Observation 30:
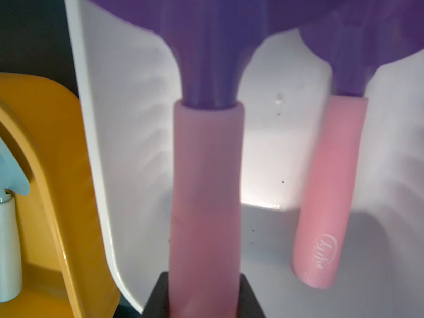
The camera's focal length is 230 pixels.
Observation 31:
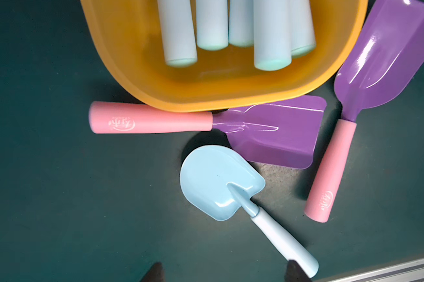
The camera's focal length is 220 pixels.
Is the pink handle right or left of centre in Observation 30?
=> right
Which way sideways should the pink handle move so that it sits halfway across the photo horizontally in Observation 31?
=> left
